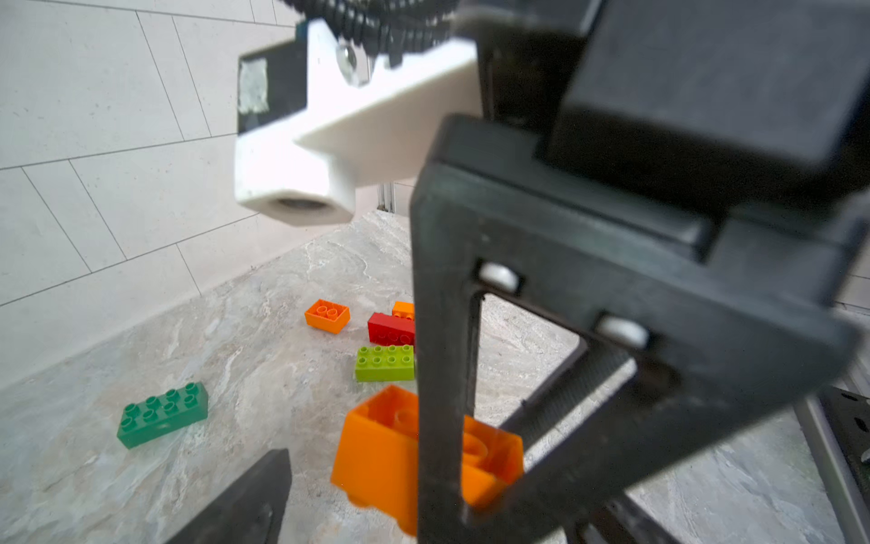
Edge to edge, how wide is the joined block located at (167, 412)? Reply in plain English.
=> The width across the joined block located at (167, 412) works out to 35 millimeters.
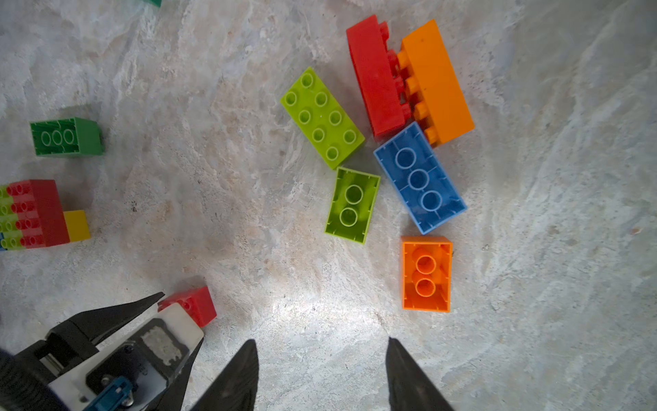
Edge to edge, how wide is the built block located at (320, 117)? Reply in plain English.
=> The width across the built block located at (320, 117) works out to 31 millimeters.
